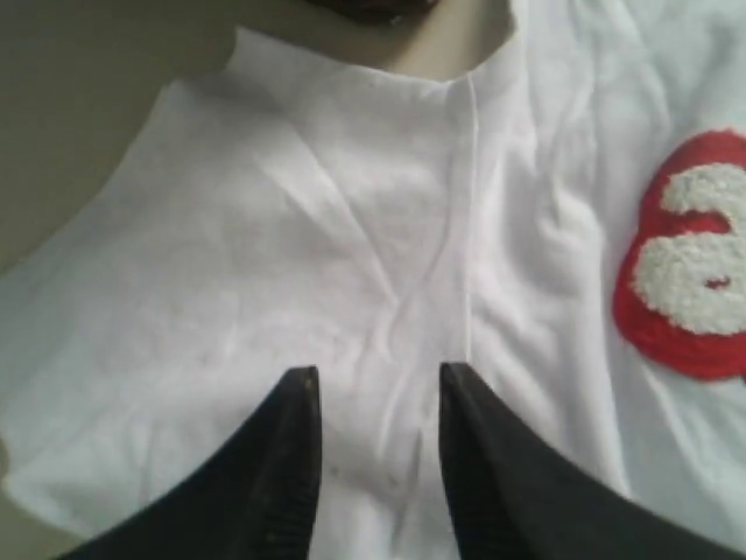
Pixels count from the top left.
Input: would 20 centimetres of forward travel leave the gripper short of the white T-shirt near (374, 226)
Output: no
